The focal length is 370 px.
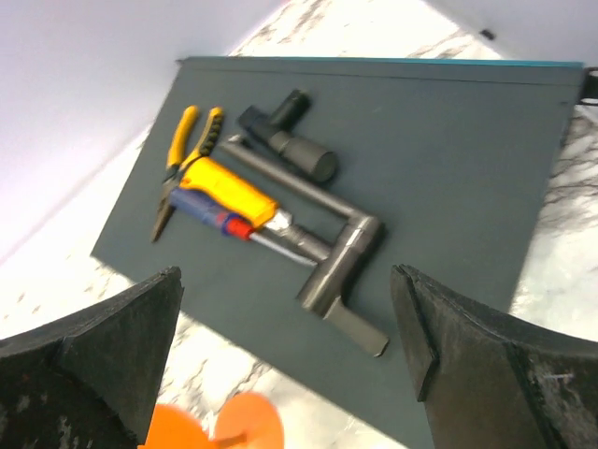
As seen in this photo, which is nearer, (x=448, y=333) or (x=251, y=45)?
(x=448, y=333)

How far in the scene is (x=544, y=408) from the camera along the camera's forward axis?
5.8 cm

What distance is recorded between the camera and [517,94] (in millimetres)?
268

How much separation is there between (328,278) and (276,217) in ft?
0.290

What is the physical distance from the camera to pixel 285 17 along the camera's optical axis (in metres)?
0.491

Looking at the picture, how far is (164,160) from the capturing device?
0.439m

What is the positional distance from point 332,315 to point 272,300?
0.070 m

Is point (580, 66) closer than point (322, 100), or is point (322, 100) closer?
point (580, 66)

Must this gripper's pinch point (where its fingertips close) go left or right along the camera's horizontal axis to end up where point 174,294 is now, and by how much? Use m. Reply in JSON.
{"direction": "left", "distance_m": 0.043}

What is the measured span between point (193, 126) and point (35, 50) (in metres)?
0.208

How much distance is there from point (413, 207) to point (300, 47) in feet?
0.952

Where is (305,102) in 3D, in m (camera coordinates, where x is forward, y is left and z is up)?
(0.350, -0.003, 0.119)

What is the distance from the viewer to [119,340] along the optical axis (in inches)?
3.90

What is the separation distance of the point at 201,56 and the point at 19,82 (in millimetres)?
223

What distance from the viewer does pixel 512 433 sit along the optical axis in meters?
0.069

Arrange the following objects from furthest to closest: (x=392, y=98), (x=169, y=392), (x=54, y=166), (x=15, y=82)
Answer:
(x=54, y=166) → (x=15, y=82) → (x=169, y=392) → (x=392, y=98)

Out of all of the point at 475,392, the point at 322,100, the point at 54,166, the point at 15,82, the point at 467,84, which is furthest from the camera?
the point at 54,166

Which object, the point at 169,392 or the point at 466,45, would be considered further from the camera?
the point at 169,392

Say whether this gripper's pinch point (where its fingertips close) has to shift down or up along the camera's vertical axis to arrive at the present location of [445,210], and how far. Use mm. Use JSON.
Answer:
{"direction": "up", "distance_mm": 32}

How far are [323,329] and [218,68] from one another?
339 millimetres

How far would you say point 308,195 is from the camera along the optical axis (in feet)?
0.984

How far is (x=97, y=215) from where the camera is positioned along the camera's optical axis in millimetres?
548

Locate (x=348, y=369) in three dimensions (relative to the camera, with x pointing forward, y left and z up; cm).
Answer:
(26.5, -3.4, -10.3)

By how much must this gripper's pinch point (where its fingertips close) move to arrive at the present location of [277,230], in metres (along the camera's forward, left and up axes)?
(0.175, 0.016, 0.017)

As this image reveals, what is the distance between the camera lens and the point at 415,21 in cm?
38.9

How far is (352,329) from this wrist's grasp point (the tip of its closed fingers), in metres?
0.118

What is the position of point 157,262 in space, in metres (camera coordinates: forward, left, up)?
(0.392, 0.155, -0.038)
